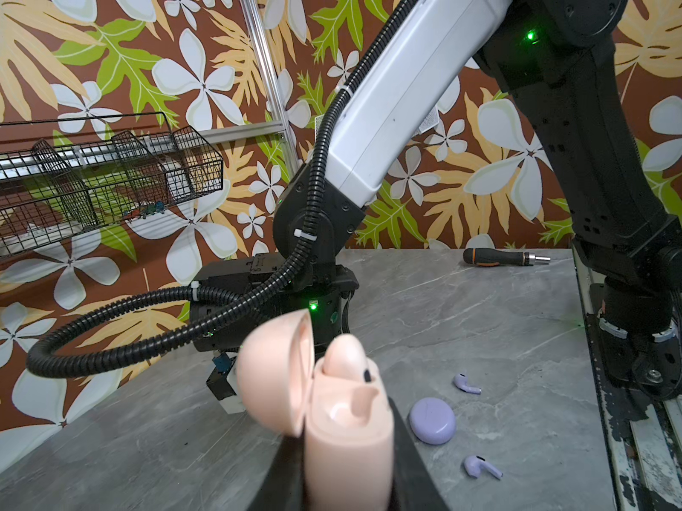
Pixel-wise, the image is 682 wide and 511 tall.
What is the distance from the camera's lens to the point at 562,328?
408 millimetres

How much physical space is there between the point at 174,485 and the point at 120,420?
0.200 metres

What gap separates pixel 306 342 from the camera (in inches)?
3.21

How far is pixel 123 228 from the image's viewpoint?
1.915 ft

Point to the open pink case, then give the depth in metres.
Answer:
(350, 424), 0.063 metres

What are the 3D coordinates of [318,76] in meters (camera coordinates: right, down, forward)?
(-0.061, -0.462, 0.788)

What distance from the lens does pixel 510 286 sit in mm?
523

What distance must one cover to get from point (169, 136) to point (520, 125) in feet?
2.431

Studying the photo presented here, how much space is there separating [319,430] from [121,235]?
0.682m

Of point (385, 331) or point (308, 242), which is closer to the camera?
point (308, 242)

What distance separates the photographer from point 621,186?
26.0cm

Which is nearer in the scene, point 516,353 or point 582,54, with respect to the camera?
point 582,54

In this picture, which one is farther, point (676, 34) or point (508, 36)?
point (676, 34)

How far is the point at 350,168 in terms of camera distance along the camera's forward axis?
0.206 m

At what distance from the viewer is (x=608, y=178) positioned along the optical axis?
25.7cm

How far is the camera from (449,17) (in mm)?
190

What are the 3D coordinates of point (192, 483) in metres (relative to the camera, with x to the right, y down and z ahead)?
(-0.173, 0.250, 0.340)

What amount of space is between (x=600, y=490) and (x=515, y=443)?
2.56 inches
